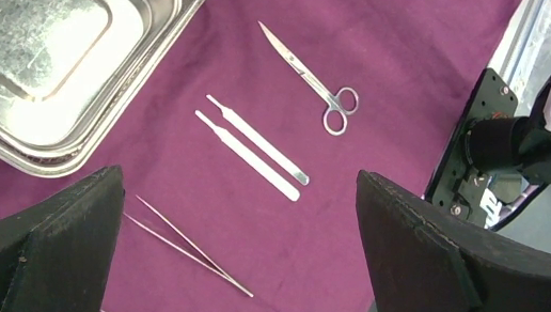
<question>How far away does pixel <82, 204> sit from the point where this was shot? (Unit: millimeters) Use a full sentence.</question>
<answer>Pixel <82, 204> appears at a camera distance of 111 millimeters.</answer>
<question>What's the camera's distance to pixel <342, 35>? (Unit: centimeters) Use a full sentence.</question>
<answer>Along the camera's viewing axis, pixel <342, 35> is 46.3 centimeters out.</answer>
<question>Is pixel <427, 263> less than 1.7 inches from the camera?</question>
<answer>no</answer>
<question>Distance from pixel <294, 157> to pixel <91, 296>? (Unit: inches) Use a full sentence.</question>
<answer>distance from pixel <91, 296> to pixel <294, 157> is roughly 12.5 inches</answer>
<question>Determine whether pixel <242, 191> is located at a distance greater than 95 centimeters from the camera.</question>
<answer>no</answer>
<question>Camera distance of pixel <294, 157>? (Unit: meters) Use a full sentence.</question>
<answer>The camera sees pixel <294, 157> at a depth of 0.427 meters.</answer>
